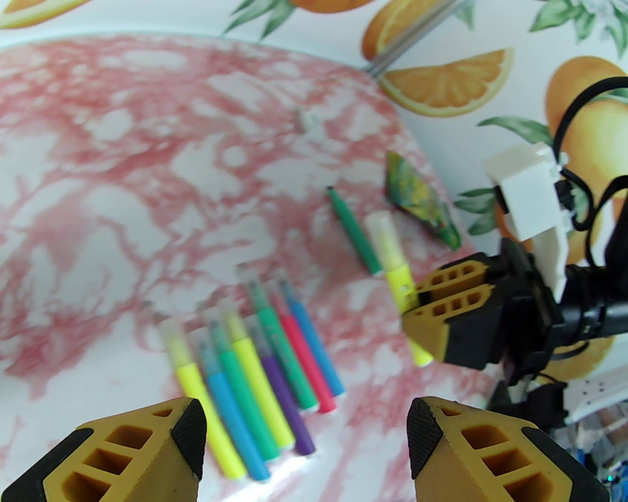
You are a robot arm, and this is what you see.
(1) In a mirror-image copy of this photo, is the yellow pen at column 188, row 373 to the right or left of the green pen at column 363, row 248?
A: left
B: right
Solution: B
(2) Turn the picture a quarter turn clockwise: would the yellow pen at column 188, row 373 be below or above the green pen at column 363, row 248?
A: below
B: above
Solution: B
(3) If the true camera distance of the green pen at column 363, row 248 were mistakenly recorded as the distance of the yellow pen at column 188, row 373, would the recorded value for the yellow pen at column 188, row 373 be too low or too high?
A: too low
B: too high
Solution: B
